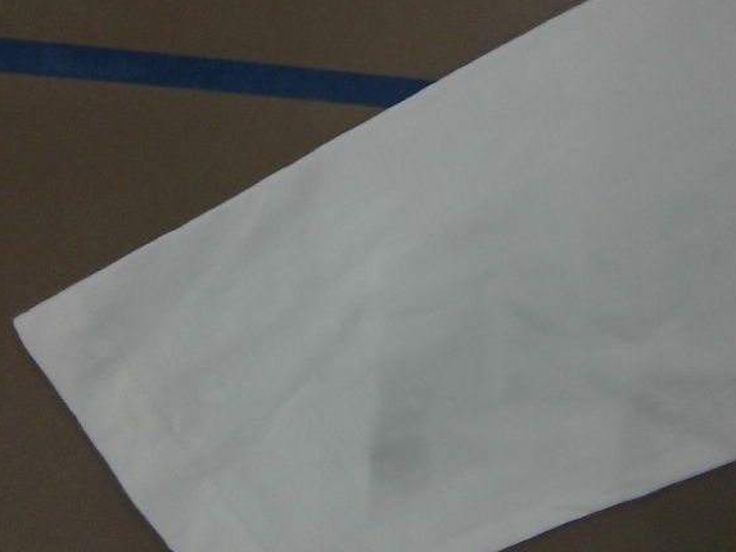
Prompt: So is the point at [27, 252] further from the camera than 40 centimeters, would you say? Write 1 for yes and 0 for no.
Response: 0

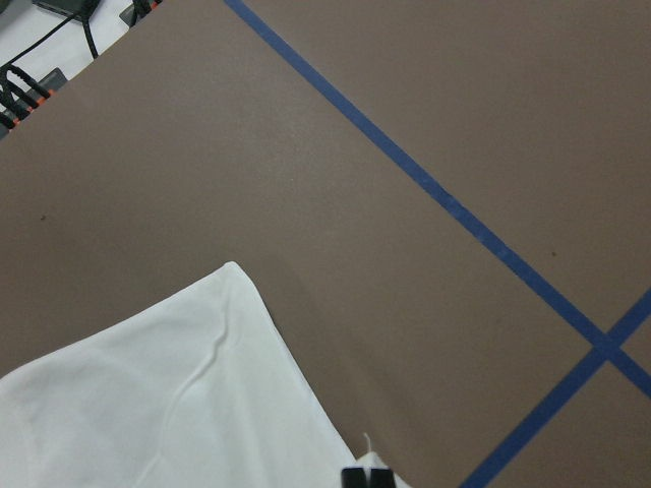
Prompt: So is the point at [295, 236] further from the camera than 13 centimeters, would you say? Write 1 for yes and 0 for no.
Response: 1

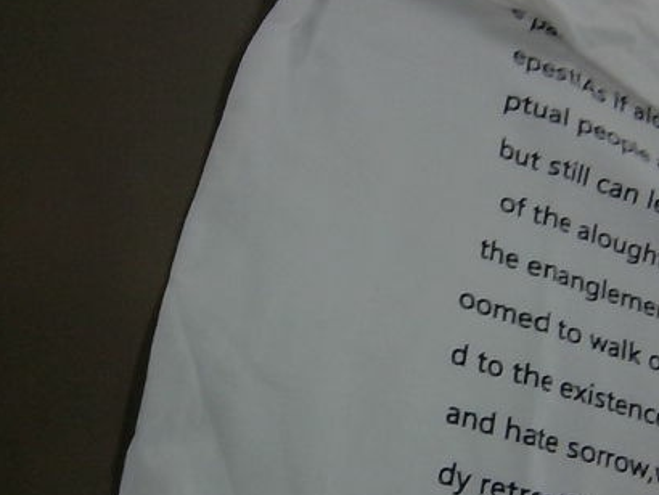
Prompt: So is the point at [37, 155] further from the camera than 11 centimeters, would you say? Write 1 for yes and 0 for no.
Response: 1

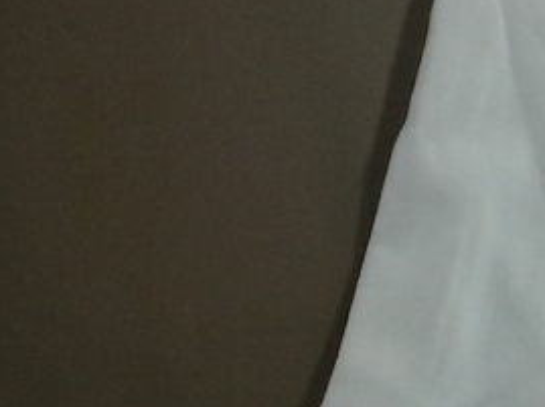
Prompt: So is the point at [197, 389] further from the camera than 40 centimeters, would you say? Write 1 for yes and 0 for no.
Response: 0

